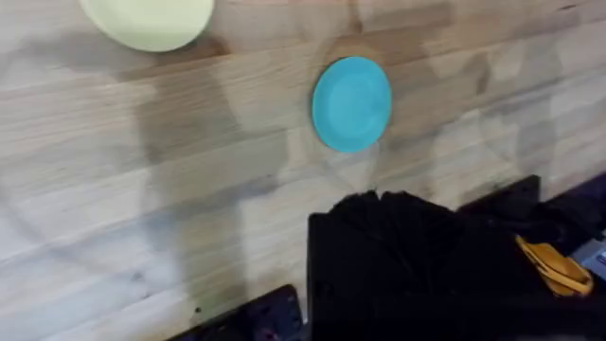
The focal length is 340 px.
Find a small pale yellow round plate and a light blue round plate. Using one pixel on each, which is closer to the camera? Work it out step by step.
Small pale yellow round plate: pixel (152, 25), depth ≈ 31.8 cm
Light blue round plate: pixel (352, 94), depth ≈ 42.3 cm
Comparison: 31.8 < 42.3
Answer: small pale yellow round plate
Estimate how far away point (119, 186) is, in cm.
33.9
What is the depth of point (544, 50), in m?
0.565
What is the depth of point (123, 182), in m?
0.340
